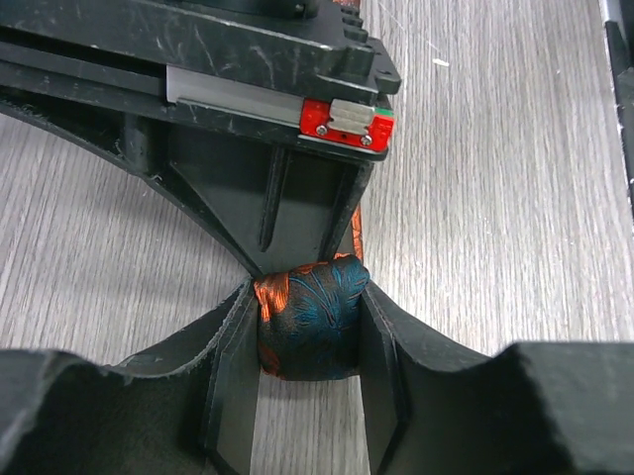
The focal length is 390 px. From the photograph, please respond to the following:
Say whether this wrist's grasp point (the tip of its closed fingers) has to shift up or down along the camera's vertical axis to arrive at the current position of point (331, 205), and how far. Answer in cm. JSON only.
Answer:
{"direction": "up", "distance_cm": 2.9}

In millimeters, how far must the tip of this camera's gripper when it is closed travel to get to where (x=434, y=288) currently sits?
59

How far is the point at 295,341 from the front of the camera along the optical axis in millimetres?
124

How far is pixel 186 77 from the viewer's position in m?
0.080

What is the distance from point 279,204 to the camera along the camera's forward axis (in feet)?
0.387

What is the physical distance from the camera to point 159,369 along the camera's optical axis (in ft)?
0.206

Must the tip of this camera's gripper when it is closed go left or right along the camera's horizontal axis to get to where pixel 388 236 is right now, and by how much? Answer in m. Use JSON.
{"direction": "right", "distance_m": 0.035}

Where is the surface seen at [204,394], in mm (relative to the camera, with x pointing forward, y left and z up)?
(65, 19, -26)

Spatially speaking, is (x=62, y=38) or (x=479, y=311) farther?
(x=479, y=311)

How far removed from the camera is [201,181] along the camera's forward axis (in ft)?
0.378

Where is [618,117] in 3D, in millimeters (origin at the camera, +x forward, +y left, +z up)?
(202, -158, 64)

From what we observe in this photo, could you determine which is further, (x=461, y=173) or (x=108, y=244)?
(x=461, y=173)

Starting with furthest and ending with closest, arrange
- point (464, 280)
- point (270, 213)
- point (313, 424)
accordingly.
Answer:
1. point (464, 280)
2. point (313, 424)
3. point (270, 213)

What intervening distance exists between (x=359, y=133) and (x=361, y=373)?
0.077 metres

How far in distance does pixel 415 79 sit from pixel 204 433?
190 mm

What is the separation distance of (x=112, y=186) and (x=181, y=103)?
4.29 inches

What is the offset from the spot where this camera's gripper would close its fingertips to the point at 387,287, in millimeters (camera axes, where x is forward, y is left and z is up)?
(20, -34, -3)

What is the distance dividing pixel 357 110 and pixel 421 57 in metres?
0.149

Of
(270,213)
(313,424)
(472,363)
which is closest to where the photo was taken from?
(472,363)

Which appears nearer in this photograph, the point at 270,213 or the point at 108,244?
the point at 270,213

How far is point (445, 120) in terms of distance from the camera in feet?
0.637

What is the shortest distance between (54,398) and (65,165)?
0.174 meters

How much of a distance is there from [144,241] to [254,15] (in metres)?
0.118

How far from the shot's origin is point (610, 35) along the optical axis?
0.708ft

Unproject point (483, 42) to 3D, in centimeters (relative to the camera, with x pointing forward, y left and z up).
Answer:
(20.9, -9.0, 10.8)

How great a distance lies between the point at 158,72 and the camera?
8.3 centimetres

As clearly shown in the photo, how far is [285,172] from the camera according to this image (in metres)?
0.109
